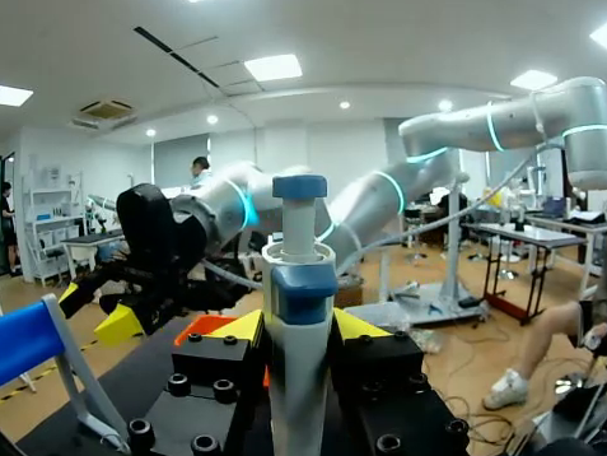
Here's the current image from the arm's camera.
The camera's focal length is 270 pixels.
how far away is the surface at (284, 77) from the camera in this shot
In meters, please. The camera is 2.985 meters from the surface at (284, 77).
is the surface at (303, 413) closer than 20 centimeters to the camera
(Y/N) Y
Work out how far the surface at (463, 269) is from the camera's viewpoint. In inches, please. Around 124.4 inches.
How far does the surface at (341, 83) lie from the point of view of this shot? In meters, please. About 3.391 meters from the camera.
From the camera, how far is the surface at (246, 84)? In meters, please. 3.221 meters or so.
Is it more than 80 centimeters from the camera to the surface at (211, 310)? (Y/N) Y
